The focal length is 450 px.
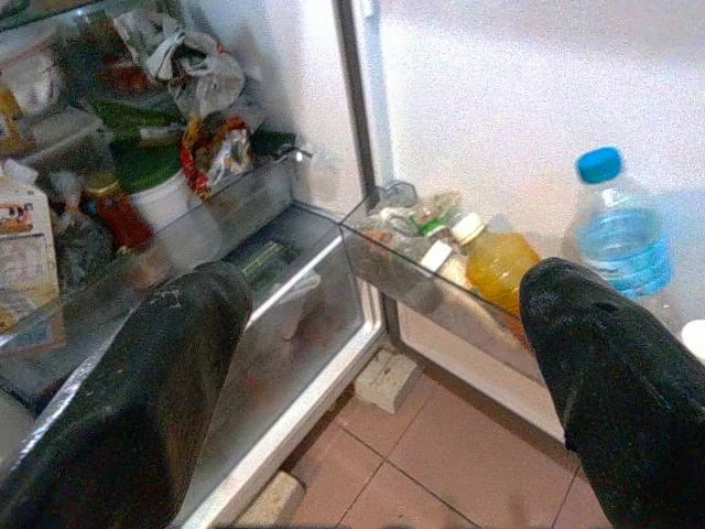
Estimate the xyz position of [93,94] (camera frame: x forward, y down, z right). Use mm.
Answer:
(628, -231, -356)

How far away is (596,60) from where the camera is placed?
35.7 cm

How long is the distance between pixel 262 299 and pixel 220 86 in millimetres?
299

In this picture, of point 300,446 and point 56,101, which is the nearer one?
point 56,101

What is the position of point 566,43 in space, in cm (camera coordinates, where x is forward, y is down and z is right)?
(36.5, -17.6, 17.2)

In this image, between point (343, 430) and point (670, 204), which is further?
point (343, 430)

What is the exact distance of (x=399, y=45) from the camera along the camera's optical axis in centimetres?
47.9

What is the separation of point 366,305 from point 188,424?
2.697 feet

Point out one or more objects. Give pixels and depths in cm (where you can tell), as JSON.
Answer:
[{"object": "orange juice bottle", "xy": [496, 259], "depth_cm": 42.3}, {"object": "carton", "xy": [24, 259], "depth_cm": 50.4}, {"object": "red-lidded jar", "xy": [119, 215], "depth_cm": 57.9}, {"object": "blue-capped water bottle", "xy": [620, 231]}, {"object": "clear drawer", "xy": [275, 299]}]

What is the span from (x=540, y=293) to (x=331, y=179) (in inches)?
24.80

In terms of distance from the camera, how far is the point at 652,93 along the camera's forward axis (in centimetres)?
34.3

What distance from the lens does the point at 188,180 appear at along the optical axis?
626 mm

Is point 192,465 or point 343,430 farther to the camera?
point 343,430

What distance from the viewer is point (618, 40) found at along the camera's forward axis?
33.9cm

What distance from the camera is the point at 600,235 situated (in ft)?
1.21

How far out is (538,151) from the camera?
439 millimetres

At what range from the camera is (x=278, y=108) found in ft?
2.22

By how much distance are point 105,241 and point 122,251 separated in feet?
0.09
